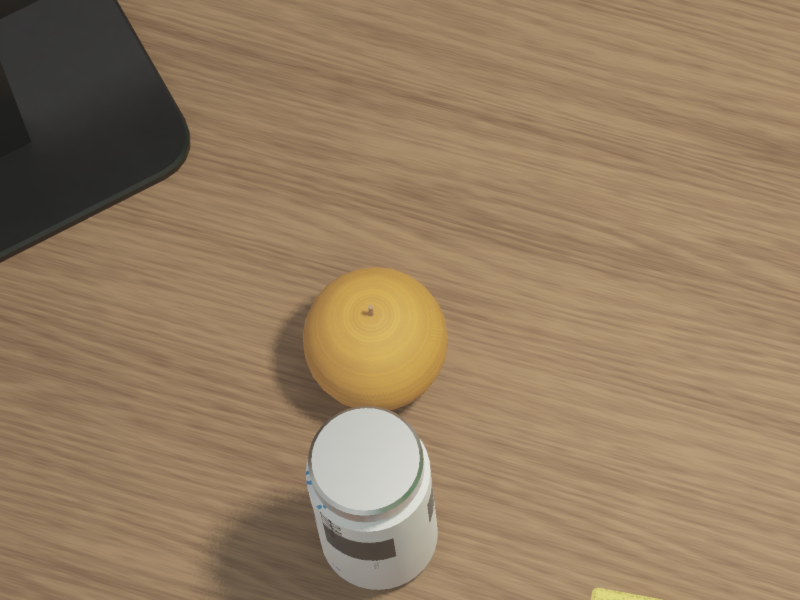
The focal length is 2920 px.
From the camera, how far is the jar at pixel (x=372, y=497)? [m]
=> 1.44 metres
Tell me the distance from the camera to the point at (x=119, y=126). [m]
=> 1.65 metres
In this picture, how far from the camera is the point at (x=397, y=103)? [m]
=> 1.66 metres
How far away from the viewer does the point at (x=478, y=317) sit? [m]
=> 1.61 metres
